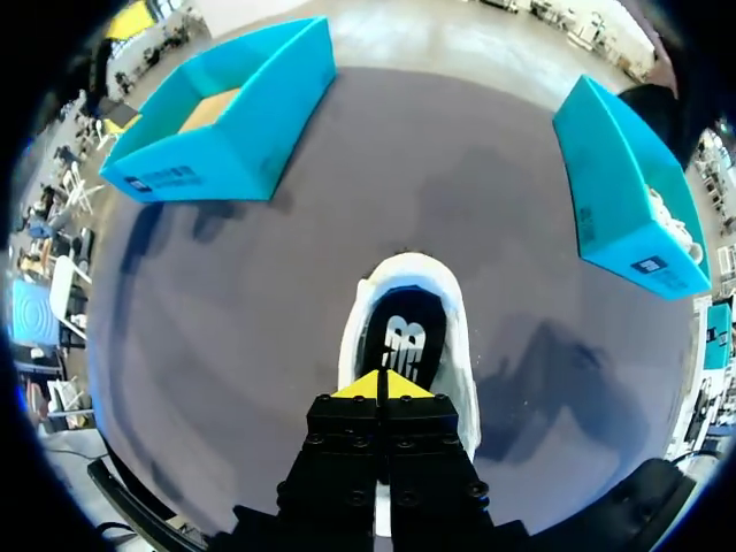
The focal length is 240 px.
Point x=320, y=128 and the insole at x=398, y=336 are 12.1 inches apart.
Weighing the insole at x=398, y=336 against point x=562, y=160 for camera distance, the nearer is the insole at x=398, y=336.
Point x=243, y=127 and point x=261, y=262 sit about 6.0 inches from each other.
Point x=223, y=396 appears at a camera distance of 8.7 inches.
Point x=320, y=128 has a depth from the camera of 11.4 inches.
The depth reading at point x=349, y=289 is 9.7 inches.
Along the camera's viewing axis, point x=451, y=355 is 6.1 inches out.
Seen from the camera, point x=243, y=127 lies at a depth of 6.6 inches.
